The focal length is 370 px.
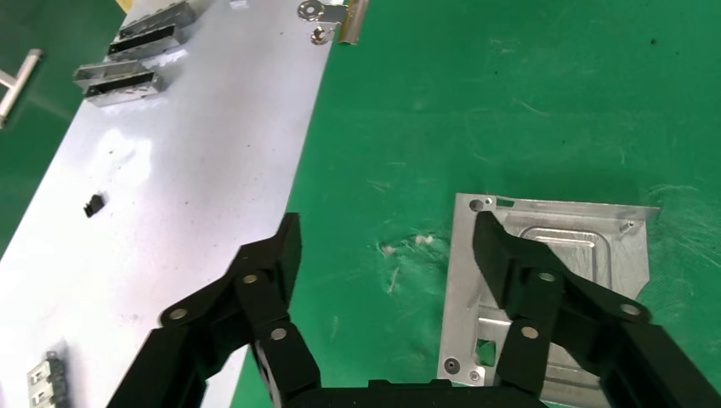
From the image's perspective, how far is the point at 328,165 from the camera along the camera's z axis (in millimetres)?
223

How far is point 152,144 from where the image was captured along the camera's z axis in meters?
0.355

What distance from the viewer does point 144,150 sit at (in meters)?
0.356

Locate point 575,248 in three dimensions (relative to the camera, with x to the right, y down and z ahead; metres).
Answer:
(0.101, 0.019, 0.174)

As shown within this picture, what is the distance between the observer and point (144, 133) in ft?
1.183

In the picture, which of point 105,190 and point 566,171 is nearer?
point 566,171

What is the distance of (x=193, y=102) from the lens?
0.355 metres

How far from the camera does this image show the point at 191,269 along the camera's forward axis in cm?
31.3

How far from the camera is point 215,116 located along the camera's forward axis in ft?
1.125

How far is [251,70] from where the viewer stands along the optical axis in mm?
345

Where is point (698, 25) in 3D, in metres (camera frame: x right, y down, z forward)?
(0.178, -0.097, 0.195)

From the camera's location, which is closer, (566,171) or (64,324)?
(566,171)

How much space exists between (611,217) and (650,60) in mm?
94

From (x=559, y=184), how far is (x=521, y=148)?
27 millimetres

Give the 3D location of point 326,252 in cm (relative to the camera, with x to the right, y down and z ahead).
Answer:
(-2.0, 2.5, 20.7)

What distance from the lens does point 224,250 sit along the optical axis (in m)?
0.308

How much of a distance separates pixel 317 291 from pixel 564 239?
5.02 inches

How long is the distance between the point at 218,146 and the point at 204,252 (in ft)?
0.312

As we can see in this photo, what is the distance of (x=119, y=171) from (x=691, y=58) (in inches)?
17.41

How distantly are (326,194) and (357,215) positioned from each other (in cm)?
2.4

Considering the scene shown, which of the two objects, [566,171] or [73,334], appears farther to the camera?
[73,334]
